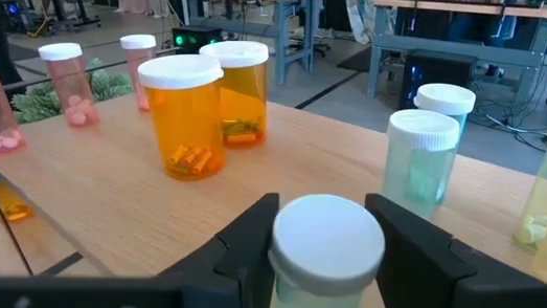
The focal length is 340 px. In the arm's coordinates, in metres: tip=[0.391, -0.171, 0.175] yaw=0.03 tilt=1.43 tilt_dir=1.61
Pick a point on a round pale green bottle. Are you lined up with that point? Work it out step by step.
Round pale green bottle: pixel (326, 269)
Spot straight below the gripper: (324, 295)
Error right in the image ≈ -0.002 m
Error up in the image ≈ -0.033 m (measured parallel to the ground, though from here the point appears above the landing spot)
Image right, in the arm's axes = (cos(yaw), sin(yaw)) = (cos(0.03), sin(0.03)) = (1.000, 0.030)
Image up, in the arm's axes = (-sin(yaw), cos(yaw)) = (-0.030, 1.000)
Move = error right · image right + error up · image up = -0.002 · (1.000, 0.030) + (-0.033) · (-0.030, 1.000) = (-0.001, -0.033) m
Goal = tip + move = (0.391, -0.171) + (-0.001, -0.033) = (0.390, -0.204) m
Length of the move = √((-0.001)² + (-0.033)²) = 0.033 m
Lined up (within 0.02 m)? 0.033 ≥ 0.02, so no
